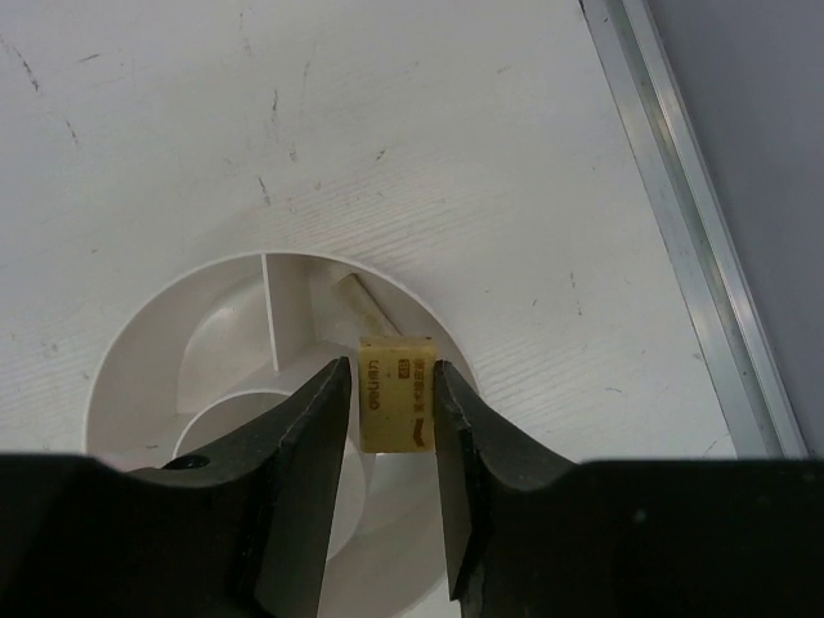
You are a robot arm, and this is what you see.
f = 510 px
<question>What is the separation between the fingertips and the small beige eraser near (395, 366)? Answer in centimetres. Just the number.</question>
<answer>0.7</answer>
